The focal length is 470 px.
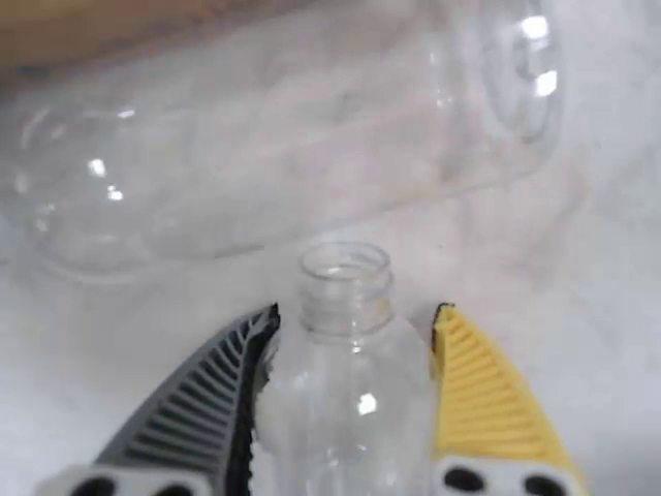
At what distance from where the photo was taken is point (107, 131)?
0.394ft

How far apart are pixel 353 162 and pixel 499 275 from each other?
0.05 meters

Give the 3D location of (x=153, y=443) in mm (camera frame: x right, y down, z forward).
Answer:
(-32, 34, 83)

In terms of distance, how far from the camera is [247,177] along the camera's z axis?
12.4 centimetres

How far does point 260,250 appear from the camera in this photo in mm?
130

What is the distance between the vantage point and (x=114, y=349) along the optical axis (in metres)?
0.14

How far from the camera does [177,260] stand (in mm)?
130

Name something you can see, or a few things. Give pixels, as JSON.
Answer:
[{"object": "uncapped bottle", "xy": [346, 404]}]

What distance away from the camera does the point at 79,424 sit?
0.471 feet

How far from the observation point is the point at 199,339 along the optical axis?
0.452 ft

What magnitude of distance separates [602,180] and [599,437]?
8.1cm

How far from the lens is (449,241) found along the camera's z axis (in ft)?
0.42

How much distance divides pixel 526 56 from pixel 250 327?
3.79 inches

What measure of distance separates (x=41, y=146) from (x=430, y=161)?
0.330 ft

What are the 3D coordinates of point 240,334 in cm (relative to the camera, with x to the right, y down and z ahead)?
(-2.3, 2.1, 11.5)
